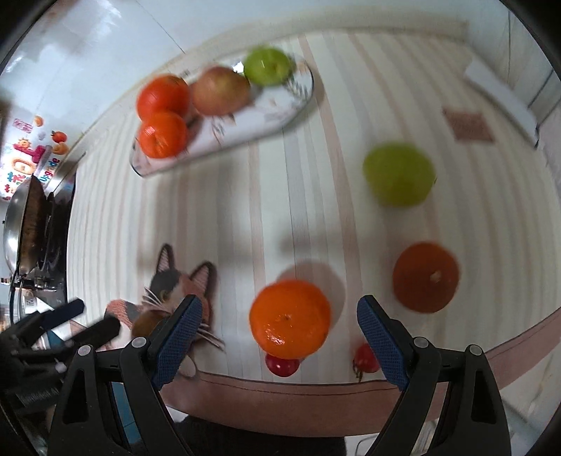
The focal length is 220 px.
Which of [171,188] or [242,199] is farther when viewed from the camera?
[171,188]

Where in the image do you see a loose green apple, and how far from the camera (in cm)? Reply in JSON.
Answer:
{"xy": [398, 179], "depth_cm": 13.6}

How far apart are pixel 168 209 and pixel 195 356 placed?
180 mm

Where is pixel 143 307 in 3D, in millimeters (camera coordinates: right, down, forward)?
(-181, 92, 240)

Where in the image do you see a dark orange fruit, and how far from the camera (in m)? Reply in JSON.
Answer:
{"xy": [425, 276], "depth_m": 0.118}

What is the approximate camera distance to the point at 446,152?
16.0cm

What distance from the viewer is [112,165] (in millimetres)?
321

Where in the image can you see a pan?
[31, 224]

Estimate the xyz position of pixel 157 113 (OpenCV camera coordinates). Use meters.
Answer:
(-0.146, -0.150, 0.199)

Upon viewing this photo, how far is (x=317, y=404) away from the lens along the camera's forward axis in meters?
0.163

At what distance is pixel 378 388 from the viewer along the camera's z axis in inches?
5.93

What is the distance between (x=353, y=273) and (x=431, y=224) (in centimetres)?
8.6

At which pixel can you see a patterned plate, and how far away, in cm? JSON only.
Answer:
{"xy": [280, 108], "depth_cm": 20.9}

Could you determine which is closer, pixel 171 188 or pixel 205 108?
pixel 205 108

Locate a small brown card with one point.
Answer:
(468,125)

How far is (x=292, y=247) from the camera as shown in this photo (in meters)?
0.194

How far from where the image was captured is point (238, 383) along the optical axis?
0.189 meters

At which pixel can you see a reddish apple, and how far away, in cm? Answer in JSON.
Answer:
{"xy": [220, 89], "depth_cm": 18.1}

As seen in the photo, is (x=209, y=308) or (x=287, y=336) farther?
(x=209, y=308)

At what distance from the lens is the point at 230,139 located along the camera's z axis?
22.1cm

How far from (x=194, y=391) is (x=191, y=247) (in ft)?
0.591

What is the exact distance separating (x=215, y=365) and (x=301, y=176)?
0.216 meters

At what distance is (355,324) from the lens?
16.8 centimetres
